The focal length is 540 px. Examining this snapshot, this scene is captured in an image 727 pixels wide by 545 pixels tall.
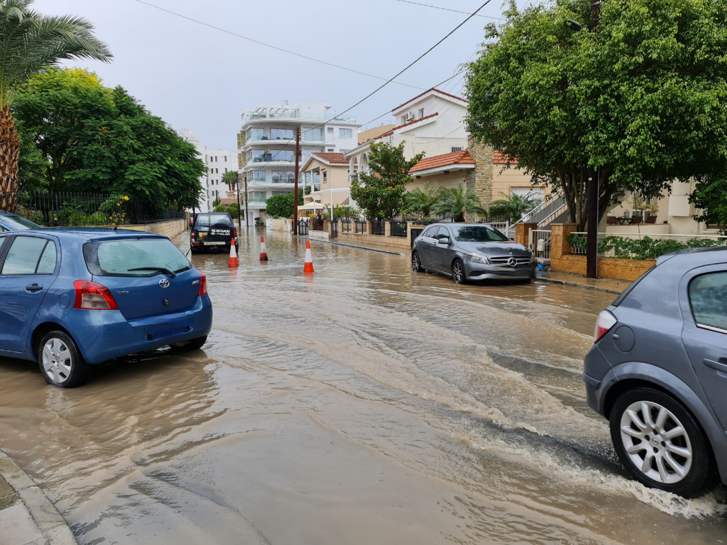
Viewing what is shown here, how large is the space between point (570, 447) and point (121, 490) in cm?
330

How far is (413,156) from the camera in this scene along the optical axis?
34594mm

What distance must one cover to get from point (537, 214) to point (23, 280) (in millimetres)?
22232

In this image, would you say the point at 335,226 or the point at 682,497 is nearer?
the point at 682,497

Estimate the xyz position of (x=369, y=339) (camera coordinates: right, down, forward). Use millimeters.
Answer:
(92, 956, 7770)

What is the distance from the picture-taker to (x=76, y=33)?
607 inches

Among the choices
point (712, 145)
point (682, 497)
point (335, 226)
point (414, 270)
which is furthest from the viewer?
point (335, 226)

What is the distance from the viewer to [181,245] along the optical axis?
28234 mm

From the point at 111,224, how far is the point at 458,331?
53.5ft

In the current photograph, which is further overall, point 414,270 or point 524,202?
point 524,202

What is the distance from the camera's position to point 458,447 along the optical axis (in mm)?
4238

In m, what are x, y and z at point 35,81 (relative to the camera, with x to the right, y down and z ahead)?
(-16.09, -9.37, 26.58)

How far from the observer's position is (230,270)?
55.6ft

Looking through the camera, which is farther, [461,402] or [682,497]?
[461,402]

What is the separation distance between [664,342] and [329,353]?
14.2 ft

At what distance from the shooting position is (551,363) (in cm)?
655

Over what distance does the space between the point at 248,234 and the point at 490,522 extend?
50802 mm

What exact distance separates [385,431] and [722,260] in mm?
2763

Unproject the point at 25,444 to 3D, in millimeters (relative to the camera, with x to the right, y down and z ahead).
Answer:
(-2748, 1401, 4395)

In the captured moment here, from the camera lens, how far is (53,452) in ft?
13.9

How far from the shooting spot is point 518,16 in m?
15.2

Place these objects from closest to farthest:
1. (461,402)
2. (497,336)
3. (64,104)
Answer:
(461,402), (497,336), (64,104)

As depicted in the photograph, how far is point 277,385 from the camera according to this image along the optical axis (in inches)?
226
